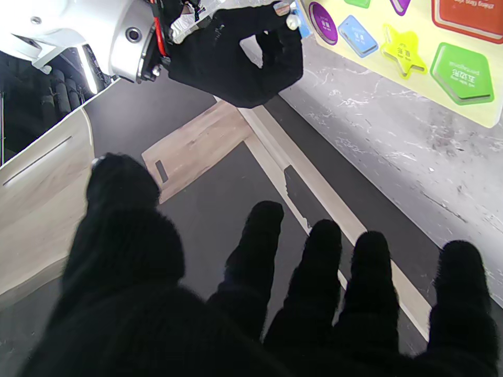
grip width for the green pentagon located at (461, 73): 44 millimeters.
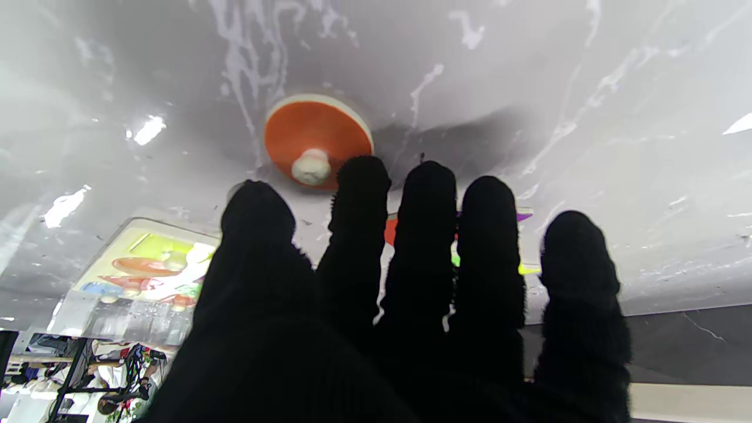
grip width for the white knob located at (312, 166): 15 millimeters.
